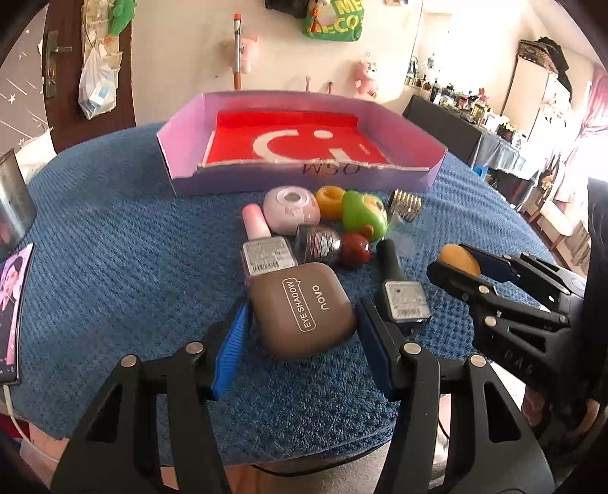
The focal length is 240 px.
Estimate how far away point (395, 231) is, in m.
0.215
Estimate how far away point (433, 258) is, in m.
0.195
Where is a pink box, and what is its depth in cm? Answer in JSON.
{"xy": [414, 157], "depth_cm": 30.1}
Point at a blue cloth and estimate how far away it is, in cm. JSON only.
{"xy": [133, 266], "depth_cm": 14.9}
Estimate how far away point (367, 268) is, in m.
0.179
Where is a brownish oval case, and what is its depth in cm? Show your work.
Pixel: (303, 309)
Opposite edges: (258, 323), (347, 296)
Size in the image = √((347 − 258)² + (323 − 296)²) = 93 px
Real size ≈ 4.7 cm
Distance from the camera = focal length × real size / size in the image = 240 × 4.7 / 93 = 12.1 cm
